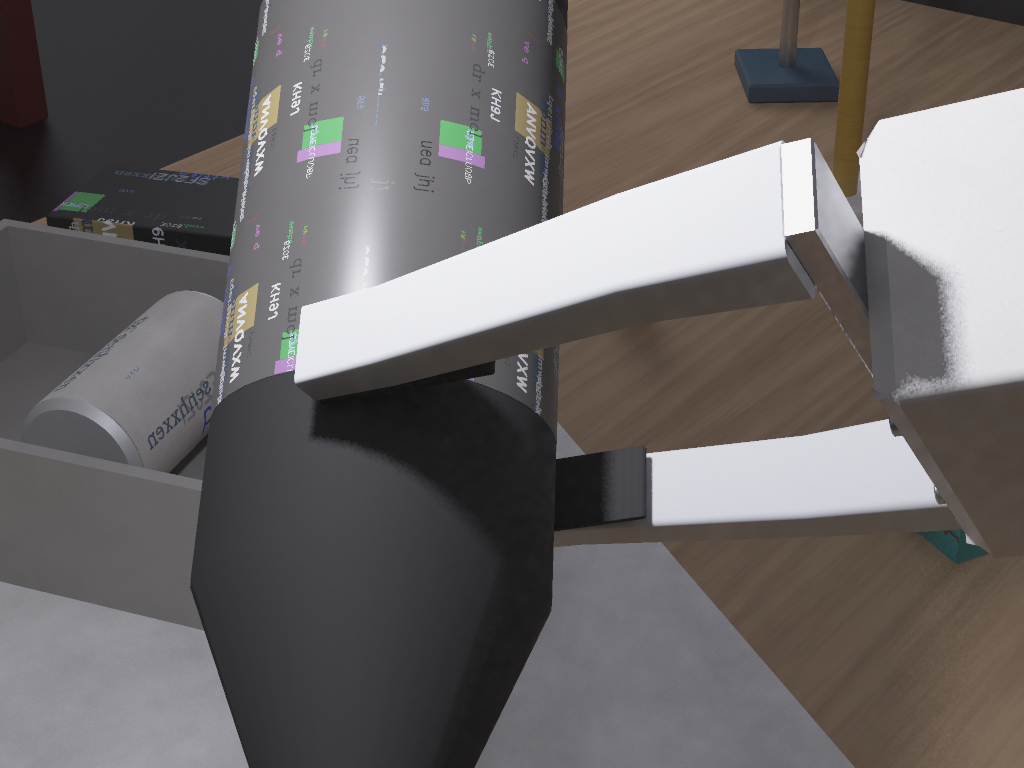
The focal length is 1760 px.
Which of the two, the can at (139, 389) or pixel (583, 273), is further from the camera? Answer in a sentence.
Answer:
Of the can at (139, 389) and pixel (583, 273), the one farther from the camera is the can at (139, 389).
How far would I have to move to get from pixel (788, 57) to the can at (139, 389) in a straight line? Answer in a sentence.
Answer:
The actual distance between pixel (788, 57) and the can at (139, 389) is close to 0.672 m.
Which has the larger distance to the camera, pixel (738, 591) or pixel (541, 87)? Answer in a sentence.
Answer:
From the camera's viewpoint, the farther of pixel (738, 591) and pixel (541, 87) is pixel (738, 591).
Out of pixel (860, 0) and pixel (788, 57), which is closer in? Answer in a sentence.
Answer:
Comparing pixel (860, 0) with pixel (788, 57), the nearer to the camera is pixel (860, 0).
